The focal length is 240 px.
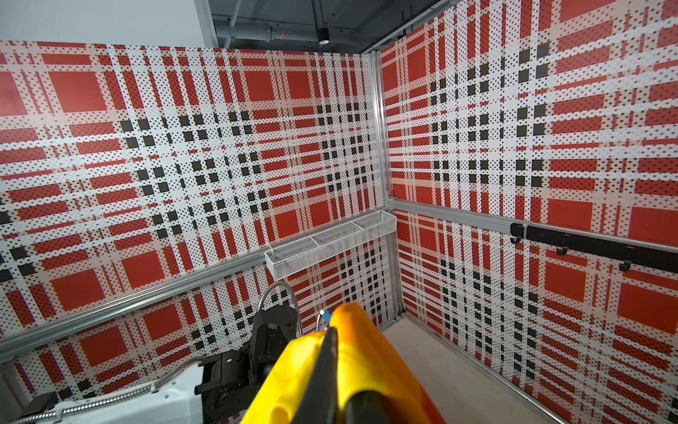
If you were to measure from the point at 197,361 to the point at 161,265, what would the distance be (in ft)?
1.016

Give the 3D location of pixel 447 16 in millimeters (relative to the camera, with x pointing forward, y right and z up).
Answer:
(585, 258, 439)

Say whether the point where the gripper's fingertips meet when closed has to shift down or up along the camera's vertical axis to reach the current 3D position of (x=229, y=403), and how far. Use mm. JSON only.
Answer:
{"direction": "down", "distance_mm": 219}

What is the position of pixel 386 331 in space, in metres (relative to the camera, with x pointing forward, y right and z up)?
(0.921, 0.167, -0.449)

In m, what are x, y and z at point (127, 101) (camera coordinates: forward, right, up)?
(0.516, -0.469, 0.215)

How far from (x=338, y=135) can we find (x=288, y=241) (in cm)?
36.2

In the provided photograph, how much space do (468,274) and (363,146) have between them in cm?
51.6

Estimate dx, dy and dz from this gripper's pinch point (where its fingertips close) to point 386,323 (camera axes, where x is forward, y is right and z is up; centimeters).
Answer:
(90.2, 18.5, -40.6)

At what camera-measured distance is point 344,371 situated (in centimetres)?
7.0

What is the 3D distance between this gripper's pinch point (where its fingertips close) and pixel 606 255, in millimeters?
570

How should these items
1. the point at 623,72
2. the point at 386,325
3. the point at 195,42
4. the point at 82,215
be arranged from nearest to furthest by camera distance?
the point at 623,72, the point at 82,215, the point at 195,42, the point at 386,325

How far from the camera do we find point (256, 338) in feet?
1.234

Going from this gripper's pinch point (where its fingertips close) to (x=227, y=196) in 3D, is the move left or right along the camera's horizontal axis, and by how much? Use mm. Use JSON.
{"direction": "left", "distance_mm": 312}

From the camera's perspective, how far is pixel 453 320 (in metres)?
0.830

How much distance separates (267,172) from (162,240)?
304 mm

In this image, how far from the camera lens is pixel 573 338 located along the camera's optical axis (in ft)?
1.777

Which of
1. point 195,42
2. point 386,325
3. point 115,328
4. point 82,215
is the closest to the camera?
point 82,215

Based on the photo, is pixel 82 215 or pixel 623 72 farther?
pixel 82 215

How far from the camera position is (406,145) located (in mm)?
797

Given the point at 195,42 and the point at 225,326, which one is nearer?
the point at 195,42

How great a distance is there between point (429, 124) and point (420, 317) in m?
0.707

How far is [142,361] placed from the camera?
59.7 centimetres

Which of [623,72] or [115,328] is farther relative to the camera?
[115,328]

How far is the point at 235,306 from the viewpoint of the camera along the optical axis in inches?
27.39

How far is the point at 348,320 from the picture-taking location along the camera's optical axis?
0.289ft

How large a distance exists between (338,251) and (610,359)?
643 millimetres

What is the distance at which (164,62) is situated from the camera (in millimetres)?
539
